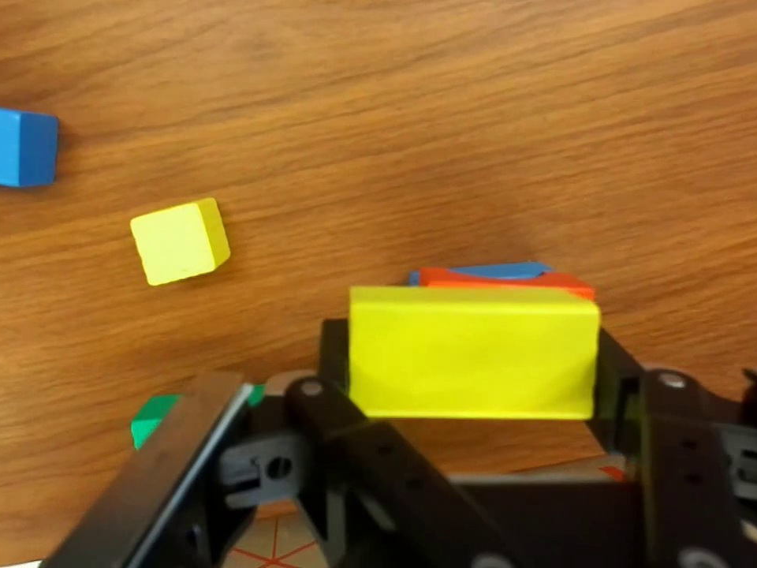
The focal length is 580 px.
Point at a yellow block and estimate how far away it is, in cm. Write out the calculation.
Location: (461, 352)
Endpoints: (350, 351), (596, 354)
Apparent size = sqrt((596 - 350)**2 + (354 - 351)**2) = 246 px
Real size ~ 6.1 cm
Depth = focal length * real size / apparent size = 580 * 6.1 / 246 = 14.4 cm
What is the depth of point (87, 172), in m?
0.26
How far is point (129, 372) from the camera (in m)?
0.28
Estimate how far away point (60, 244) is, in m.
0.26
